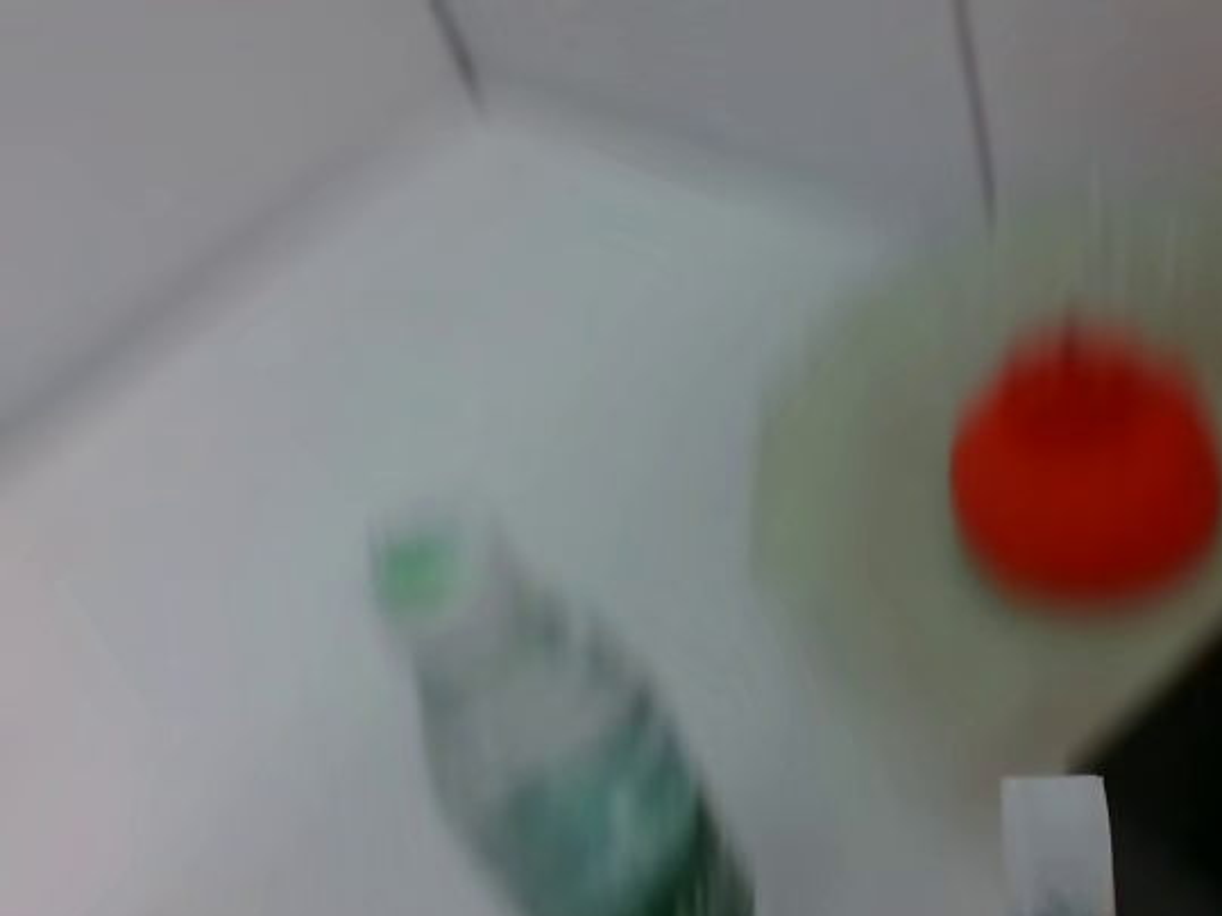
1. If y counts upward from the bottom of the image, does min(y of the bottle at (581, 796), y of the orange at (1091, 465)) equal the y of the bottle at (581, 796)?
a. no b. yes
b. yes
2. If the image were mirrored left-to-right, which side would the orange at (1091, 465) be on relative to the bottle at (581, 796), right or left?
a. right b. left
b. left
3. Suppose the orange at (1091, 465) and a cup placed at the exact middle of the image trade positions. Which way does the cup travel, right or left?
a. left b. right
b. right
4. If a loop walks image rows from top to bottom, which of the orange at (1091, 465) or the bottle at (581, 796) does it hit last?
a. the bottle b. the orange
a. the bottle
